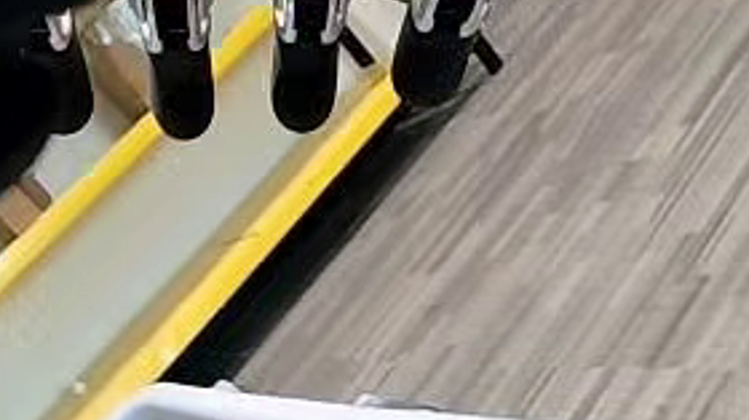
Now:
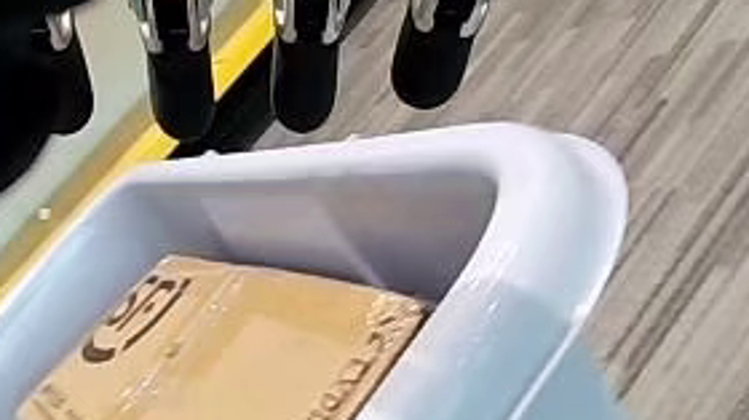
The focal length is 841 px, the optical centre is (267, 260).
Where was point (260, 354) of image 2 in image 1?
out of view
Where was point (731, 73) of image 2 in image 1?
out of view
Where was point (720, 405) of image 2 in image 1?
out of view
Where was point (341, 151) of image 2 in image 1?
out of view
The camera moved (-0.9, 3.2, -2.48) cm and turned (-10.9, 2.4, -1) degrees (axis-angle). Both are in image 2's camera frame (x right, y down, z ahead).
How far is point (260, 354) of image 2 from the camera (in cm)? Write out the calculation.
Match in image 1: out of view, so can't triangulate
Depth by eye ≈ 29.1 cm
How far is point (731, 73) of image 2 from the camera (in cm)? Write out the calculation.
Match in image 1: out of view, so can't triangulate
Depth by eye ≈ 89.1 cm
